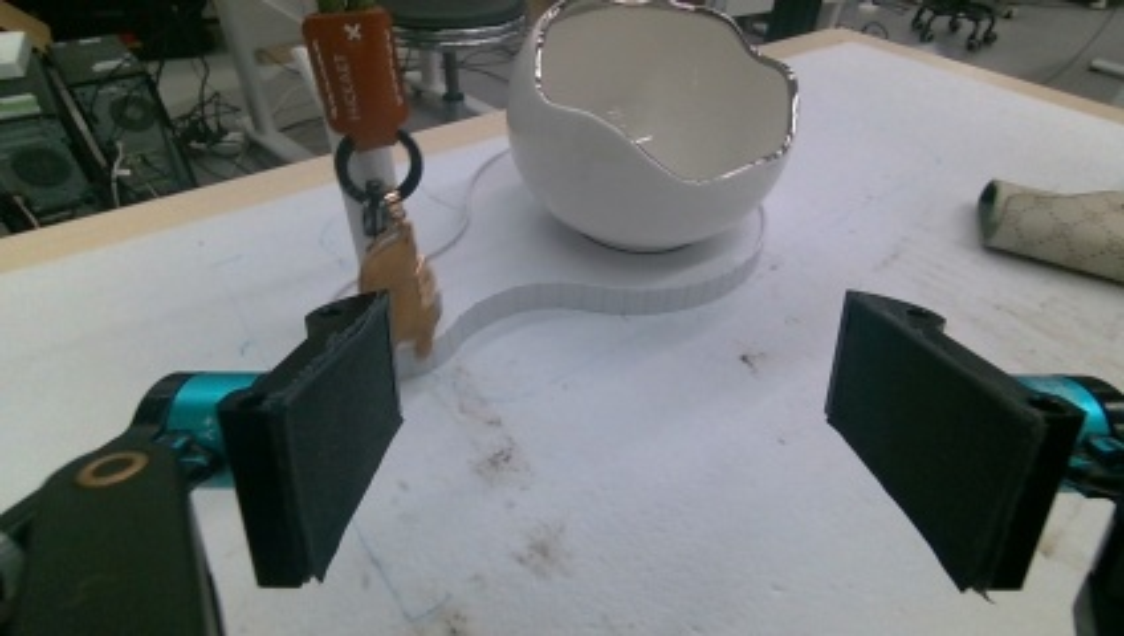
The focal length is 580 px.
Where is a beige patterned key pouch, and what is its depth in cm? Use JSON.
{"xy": [1059, 229], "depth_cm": 30.9}
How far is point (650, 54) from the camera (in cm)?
30.5
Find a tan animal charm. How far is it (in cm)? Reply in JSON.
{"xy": [396, 271], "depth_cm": 20.2}
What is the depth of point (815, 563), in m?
0.189
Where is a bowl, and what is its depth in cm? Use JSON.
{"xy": [653, 104], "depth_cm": 32.1}
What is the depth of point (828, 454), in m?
0.222
